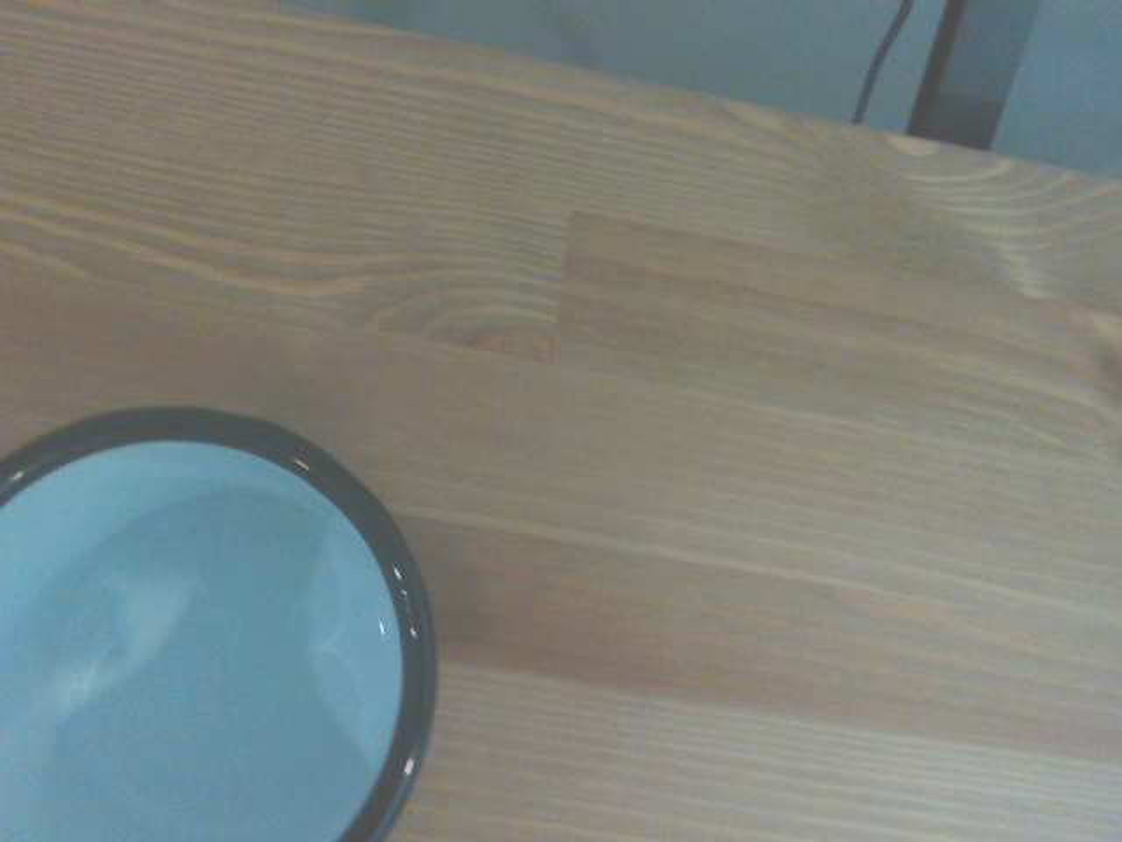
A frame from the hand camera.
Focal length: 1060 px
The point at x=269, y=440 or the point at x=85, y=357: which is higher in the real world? The point at x=269, y=440.
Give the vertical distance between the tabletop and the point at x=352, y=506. 78mm.
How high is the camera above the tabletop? 267mm.
